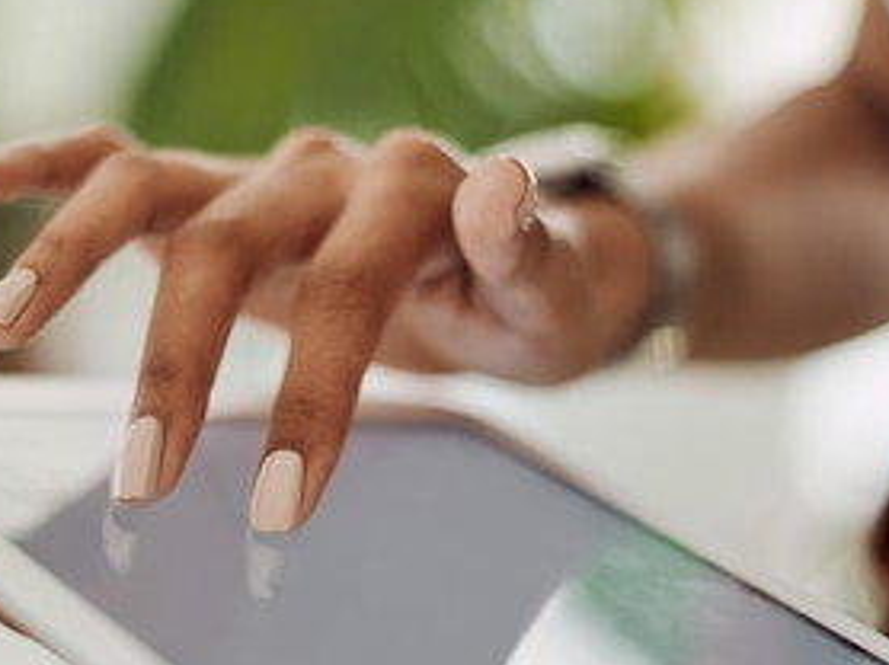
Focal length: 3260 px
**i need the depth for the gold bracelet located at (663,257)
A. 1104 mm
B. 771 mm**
B. 771 mm

